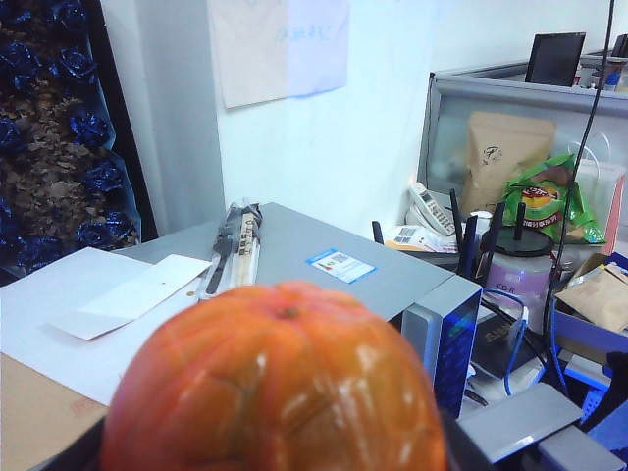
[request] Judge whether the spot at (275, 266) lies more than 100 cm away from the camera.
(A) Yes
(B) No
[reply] B
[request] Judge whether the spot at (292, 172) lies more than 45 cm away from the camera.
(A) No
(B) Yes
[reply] B
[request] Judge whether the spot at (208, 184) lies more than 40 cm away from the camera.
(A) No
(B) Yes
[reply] B
